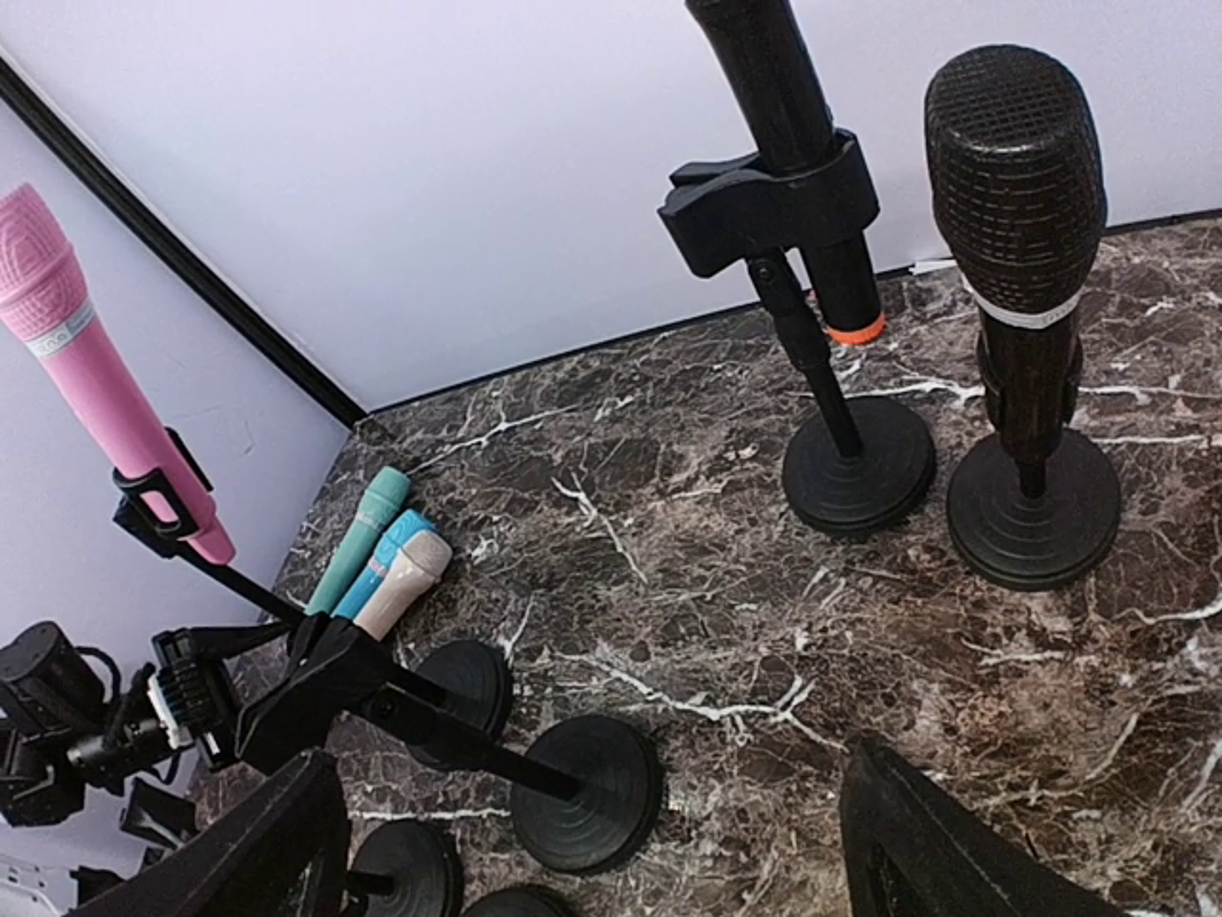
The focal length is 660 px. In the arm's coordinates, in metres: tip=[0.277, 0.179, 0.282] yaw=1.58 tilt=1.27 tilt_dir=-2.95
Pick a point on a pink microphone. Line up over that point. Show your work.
Pink microphone: at (48, 314)
Going straight down, the gripper lands at: (876, 887)
Gap right in the picture ≈ -0.197 m
Gap up in the picture ≈ 0.159 m
Picture right, in the arm's axes = (cos(yaw), sin(yaw)) = (cos(1.58), sin(1.58)) = (-0.009, 1.000)
Picture up, in the arm's axes = (-sin(yaw), cos(yaw)) = (-1.000, -0.009)
Move = gap right · picture right + gap up · picture up = -0.197 · (-0.009, 1.000) + 0.159 · (-1.000, -0.009) = (-0.157, -0.198) m
Goal = tip + move = (0.277, 0.179) + (-0.157, -0.198) = (0.120, -0.019) m
Length of the move = √((-0.157)² + (-0.198)²) = 0.253 m
Lined up before moving (within 0.02 m)? 0.253 ≥ 0.02, so no
